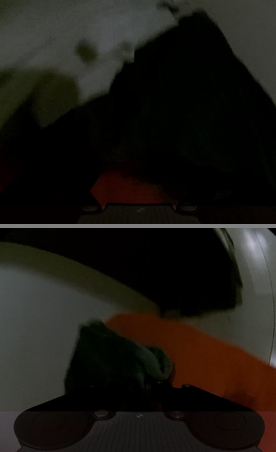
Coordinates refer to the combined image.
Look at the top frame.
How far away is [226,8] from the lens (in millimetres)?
497

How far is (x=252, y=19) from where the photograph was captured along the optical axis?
0.468 m

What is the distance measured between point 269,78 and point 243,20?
0.954 feet

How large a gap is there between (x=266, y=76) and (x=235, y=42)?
0.219 meters

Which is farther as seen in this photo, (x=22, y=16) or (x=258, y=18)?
(x=258, y=18)

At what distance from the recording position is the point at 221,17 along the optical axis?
1.738 ft

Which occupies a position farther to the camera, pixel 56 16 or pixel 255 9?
pixel 255 9

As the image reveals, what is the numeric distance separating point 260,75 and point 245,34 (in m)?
0.198

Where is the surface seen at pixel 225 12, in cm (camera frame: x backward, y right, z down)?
(-51.0, 33.8, -39.5)

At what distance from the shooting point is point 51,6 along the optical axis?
12.6cm

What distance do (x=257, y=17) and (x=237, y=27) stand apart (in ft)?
0.330

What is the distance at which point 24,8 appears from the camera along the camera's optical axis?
11.4cm

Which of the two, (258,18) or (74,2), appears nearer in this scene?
(74,2)

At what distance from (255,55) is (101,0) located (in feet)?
2.237

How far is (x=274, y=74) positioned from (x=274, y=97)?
0.401 ft

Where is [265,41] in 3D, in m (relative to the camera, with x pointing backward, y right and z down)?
(-0.495, 0.515, -0.295)

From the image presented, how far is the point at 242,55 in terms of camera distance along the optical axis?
0.585 meters

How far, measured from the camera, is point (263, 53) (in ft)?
1.733

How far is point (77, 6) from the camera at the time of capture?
13.8 cm

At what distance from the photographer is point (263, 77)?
0.593 meters

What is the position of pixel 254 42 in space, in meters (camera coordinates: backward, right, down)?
(-0.524, 0.474, -0.293)
